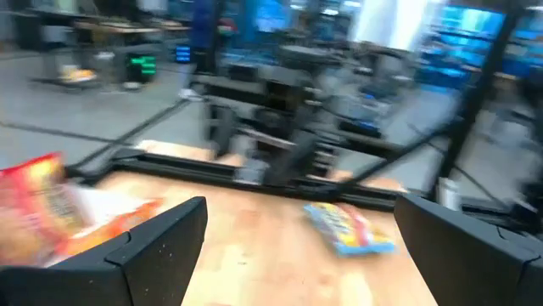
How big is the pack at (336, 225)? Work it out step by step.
Actual span ≈ 14.7 cm
Endpoints: (309, 203), (372, 253)
Span in the image = √((372 − 309)² + (253 − 203)²) = 80 px
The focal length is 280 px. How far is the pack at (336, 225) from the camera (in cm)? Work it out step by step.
Depth = focal length × actual span / span in the image = 280 × 14.7 / 80 = 51.5 cm
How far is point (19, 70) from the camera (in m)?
4.157
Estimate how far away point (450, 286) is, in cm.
7.8
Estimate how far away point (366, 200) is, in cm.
62.8
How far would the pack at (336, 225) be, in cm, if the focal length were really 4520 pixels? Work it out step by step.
Depth = focal length × actual span / span in the image = 4520 × 14.7 / 80 = 830.5 cm
